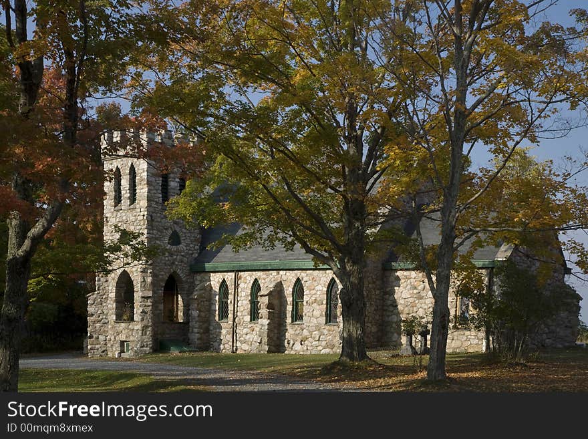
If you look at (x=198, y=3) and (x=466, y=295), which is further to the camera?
(x=466, y=295)

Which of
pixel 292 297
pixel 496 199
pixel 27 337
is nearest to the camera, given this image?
pixel 496 199

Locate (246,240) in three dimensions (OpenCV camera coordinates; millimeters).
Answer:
(-1431, 650, 22297)

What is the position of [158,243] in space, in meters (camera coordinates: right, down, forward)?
(-5.88, 1.05, 31.89)

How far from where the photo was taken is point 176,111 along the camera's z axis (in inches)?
691

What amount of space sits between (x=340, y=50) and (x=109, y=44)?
790 cm

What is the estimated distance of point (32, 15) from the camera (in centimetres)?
1472

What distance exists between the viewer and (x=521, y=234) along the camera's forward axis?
62.3ft

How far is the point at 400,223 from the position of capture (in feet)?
99.1

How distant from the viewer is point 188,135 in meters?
19.8

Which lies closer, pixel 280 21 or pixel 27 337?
pixel 280 21

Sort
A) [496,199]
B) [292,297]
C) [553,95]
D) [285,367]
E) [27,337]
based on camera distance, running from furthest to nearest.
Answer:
[27,337], [292,297], [285,367], [496,199], [553,95]

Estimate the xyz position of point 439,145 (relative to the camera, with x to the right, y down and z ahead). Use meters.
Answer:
(3.71, -1.88, 18.64)

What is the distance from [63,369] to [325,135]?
12965 mm

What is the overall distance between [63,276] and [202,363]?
22.4ft

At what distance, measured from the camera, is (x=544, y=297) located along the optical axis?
2064 cm

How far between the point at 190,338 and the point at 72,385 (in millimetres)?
12268

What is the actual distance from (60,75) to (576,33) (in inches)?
459

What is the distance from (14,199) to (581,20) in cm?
1255

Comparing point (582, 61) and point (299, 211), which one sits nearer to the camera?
point (582, 61)

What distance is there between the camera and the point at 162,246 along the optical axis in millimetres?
31766

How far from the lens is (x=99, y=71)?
1572cm

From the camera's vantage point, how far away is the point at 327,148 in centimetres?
1970
